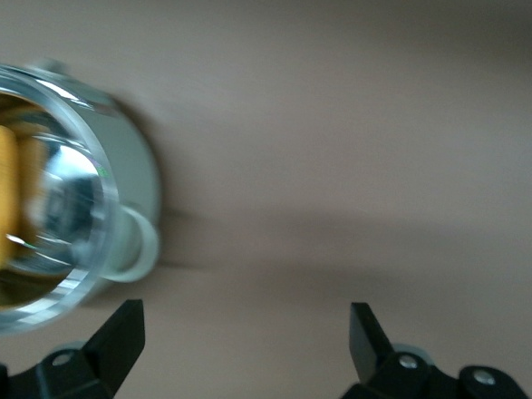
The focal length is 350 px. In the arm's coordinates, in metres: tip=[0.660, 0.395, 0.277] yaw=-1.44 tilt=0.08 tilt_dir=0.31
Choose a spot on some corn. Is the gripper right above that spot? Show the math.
Corn: at (0, 177)
Spot straight below the gripper: (265, 221)
Error right in the image ≈ -0.241 m
Error up in the image ≈ 0.062 m
Image right, in the arm's axes = (cos(yaw), sin(yaw)) = (cos(-1.44), sin(-1.44)) = (0.130, -0.991)
Image up, in the arm's axes = (-sin(yaw), cos(yaw)) = (0.991, 0.130)
Move = error right * image right + error up * image up = -0.241 * (0.130, -0.991) + 0.062 * (0.991, 0.130) = (0.030, 0.247) m
Goal = tip + move = (0.660, 0.395) + (0.030, 0.247) = (0.690, 0.642) m
Length of the move = sqrt(0.030^2 + 0.247^2) = 0.249 m
Lined up (within 0.02 m)? 0.249 >= 0.02, so no
